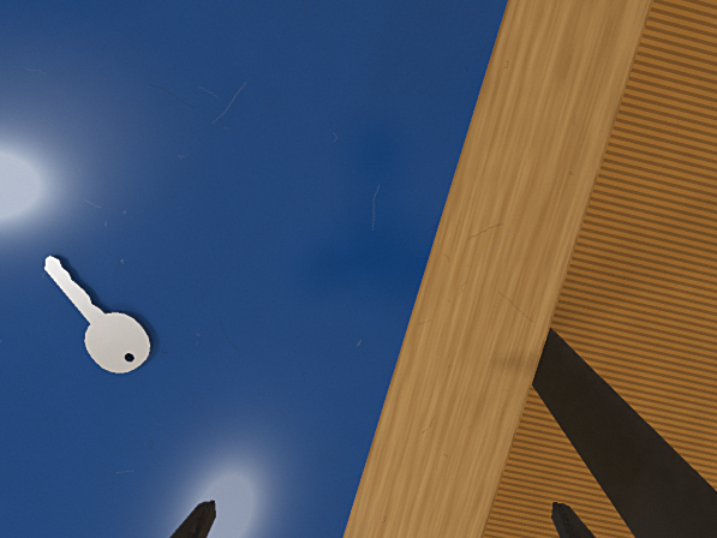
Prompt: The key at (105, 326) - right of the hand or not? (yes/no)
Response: no

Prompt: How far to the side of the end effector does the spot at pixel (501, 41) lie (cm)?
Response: right: 4.4 cm

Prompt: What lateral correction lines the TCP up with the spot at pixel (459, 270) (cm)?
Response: right: 3.1 cm

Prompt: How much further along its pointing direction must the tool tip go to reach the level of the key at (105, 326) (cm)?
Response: 8.4 cm

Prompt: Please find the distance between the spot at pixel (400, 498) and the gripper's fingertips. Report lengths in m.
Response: 0.114 m

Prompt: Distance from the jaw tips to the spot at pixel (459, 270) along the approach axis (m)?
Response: 0.092 m

